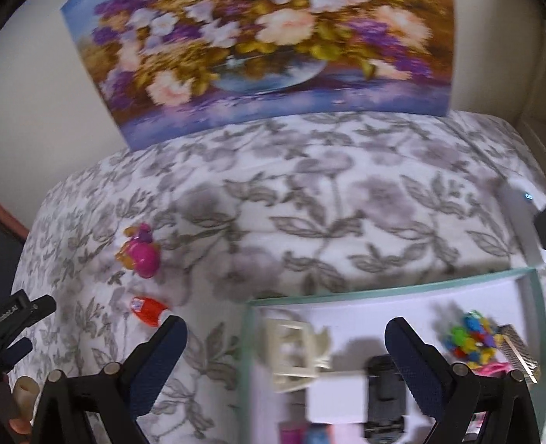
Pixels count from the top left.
the spot at (x=146, y=205) distance to camera: 32 centimeters
depth separation the spot at (x=325, y=441) to the spot at (x=267, y=255): 12 centimeters
distance to the spot at (x=86, y=182) minus distance to the spot at (x=330, y=46): 18 centimeters
distance camera to the spot at (x=323, y=154): 28 centimeters
the spot at (x=209, y=311) depth from viewpoint: 21 centimeters
straight-line distance the spot at (x=330, y=46) to the spot at (x=146, y=205): 34 centimeters
